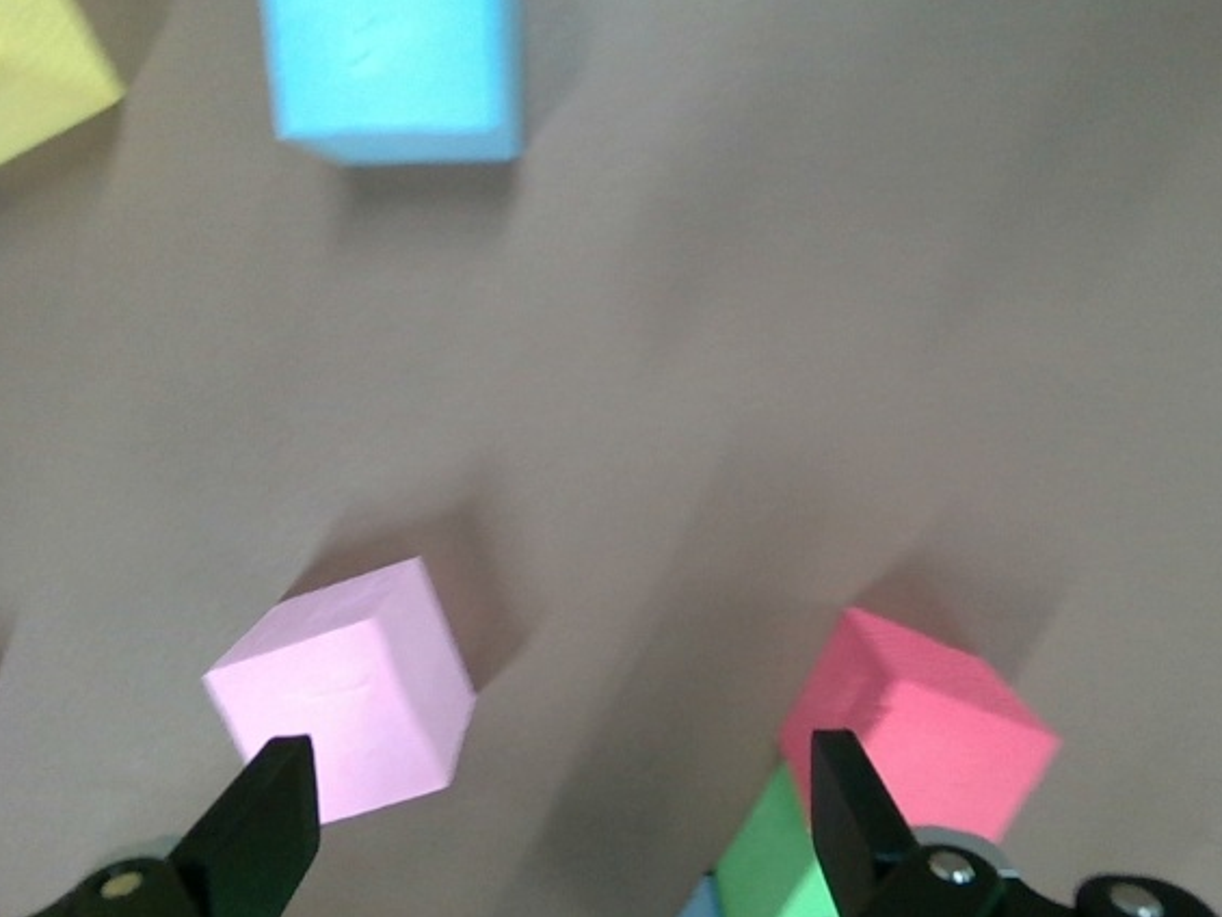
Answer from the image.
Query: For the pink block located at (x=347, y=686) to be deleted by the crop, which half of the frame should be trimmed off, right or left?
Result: Left
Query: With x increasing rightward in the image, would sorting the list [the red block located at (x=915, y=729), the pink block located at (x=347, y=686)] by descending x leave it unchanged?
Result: Yes
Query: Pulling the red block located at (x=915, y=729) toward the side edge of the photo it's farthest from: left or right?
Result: Left
